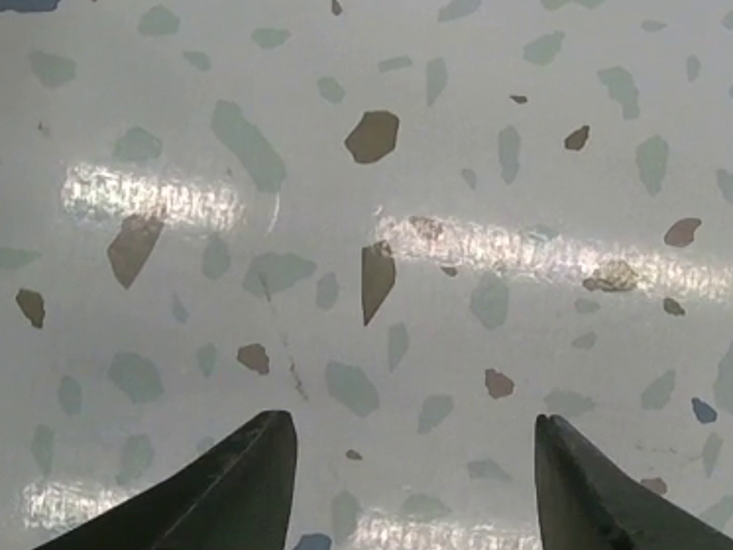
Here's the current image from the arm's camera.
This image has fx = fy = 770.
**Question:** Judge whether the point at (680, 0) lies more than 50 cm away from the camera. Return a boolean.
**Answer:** false

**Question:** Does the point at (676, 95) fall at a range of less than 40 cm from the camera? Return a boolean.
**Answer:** true

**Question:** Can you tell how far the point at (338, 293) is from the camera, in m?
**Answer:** The depth is 0.247 m.

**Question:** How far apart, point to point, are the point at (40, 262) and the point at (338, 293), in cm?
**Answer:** About 9.0 cm apart.

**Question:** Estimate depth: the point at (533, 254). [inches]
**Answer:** Its depth is about 9.8 in.

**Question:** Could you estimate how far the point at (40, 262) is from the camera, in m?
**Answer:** Looks like 0.243 m.

